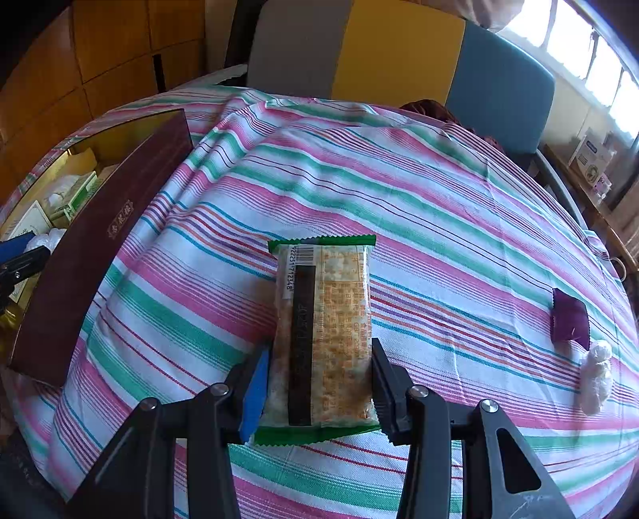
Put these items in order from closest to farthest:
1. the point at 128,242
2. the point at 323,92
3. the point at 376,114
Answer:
the point at 128,242
the point at 376,114
the point at 323,92

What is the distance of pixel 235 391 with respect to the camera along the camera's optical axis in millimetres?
78

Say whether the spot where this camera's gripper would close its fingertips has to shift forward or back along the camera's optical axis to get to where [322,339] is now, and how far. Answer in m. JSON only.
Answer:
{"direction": "back", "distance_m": 0.023}

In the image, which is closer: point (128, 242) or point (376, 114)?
point (128, 242)

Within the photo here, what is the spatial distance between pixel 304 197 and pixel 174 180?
0.414ft

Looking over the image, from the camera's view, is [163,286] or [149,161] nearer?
[163,286]

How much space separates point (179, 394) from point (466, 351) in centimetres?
17.3

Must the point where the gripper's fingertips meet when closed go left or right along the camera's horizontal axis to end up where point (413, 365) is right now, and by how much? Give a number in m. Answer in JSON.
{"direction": "right", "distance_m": 0.054}

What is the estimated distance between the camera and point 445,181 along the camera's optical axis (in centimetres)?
23.6

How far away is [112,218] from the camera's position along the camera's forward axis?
0.13 m

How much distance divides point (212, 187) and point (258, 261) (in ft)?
0.29

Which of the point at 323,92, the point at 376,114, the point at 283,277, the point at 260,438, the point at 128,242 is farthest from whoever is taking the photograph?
the point at 323,92

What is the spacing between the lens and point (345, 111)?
282 millimetres

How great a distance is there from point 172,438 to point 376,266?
150mm

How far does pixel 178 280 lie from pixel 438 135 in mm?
335

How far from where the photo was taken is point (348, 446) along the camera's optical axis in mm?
101

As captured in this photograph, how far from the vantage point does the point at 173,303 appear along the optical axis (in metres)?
0.13

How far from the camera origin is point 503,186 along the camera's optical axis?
0.848 feet

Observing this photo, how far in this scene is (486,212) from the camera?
21.9 cm

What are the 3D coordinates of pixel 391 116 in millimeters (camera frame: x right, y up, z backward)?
(110, 242, -296)

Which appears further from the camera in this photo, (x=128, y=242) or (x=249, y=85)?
(x=249, y=85)

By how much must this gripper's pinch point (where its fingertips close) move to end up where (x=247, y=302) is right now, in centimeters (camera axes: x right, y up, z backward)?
(-4.2, 2.3, -0.8)

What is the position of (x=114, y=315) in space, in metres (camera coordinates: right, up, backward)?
(-0.131, -0.023, -0.116)

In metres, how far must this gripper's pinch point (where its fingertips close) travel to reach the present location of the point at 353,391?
0.04

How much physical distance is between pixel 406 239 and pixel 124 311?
0.677 ft

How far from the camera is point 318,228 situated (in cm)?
17.1

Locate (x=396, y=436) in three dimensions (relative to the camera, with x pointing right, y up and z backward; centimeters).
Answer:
(2.5, -5.1, -6.5)
